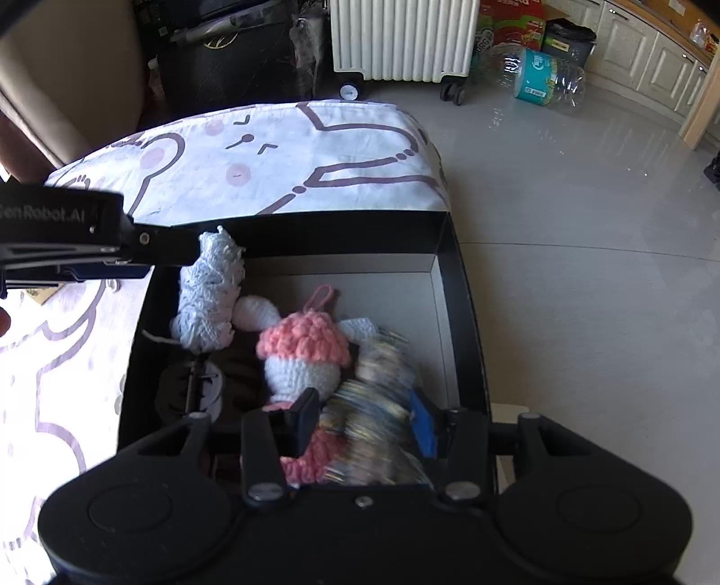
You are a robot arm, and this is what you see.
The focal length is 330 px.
Which one is farther, camera-wise: pixel <109, 242> or pixel <151, 77>? -> I'd go with pixel <151, 77>.
the depth at pixel <358, 92>? -> 28.5 inches or so.
Estimate how far from the lens pixel <237, 249> is. -> Roughly 8.7 inches from the viewpoint.
camera distance: pixel <144, 206> less than pixel <402, 37>? (yes/no) -> Yes.
please estimate depth for pixel <416, 75> -> Roughly 26.9 inches from the viewpoint.
